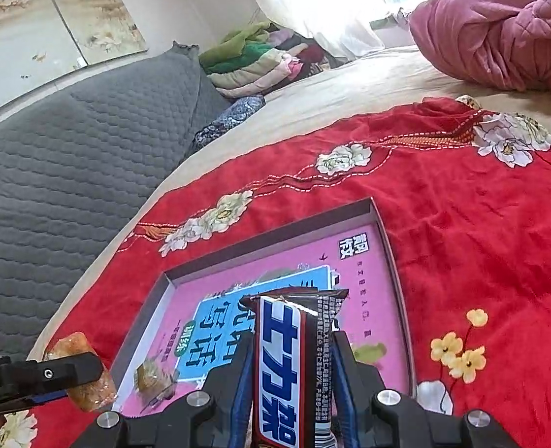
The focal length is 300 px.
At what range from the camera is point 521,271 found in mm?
181

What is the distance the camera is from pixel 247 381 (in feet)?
0.289

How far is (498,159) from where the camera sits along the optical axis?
29.5 cm

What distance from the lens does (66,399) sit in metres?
0.291

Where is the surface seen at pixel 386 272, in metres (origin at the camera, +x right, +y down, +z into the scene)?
(0.098, 0.042, 0.251)

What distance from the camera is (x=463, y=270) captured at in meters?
0.207

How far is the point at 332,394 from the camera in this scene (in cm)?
9.3

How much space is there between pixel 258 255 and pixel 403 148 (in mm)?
257

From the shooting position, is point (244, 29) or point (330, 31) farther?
point (330, 31)

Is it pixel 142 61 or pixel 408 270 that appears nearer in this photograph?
pixel 408 270

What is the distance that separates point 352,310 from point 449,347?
88 mm

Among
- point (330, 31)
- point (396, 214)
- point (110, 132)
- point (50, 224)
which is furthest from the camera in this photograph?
point (330, 31)

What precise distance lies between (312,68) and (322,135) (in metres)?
1.438

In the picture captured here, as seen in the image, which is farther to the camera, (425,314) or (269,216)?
(269,216)

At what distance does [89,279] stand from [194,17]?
8.292 feet

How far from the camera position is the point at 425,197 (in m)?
0.296

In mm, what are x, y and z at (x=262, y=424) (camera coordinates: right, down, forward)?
(-6, 69, 89)

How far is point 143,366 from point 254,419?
227mm

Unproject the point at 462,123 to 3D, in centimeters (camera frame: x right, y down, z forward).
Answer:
(26.3, -15.4, 35.9)

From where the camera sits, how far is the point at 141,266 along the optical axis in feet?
1.746

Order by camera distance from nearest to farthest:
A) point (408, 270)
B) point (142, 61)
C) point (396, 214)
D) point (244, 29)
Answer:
point (408, 270)
point (396, 214)
point (142, 61)
point (244, 29)

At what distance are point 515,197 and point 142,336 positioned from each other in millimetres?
456

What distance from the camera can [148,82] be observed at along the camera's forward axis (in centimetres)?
127.7
